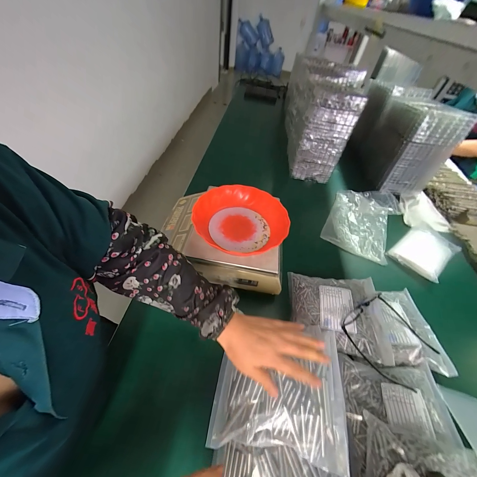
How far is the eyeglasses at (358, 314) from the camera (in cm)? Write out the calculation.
Edge pixels: (344, 317), (417, 392)
Physical size: about 21.7 cm
Size in the image = sqrt((417 - 344)^2 + (392 - 317)^2) = 105 px
Focal length: about 210 px
Depth = focal length * physical size / size in the image = 210 * 21.7 / 105 = 43.4 cm
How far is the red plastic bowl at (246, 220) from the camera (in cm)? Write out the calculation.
Edge pixels: (191, 220), (290, 220)
Physical size: about 22.9 cm
Size in the image = 290 - 191 = 99 px
Depth = focal length * physical size / size in the image = 210 * 22.9 / 99 = 48.6 cm
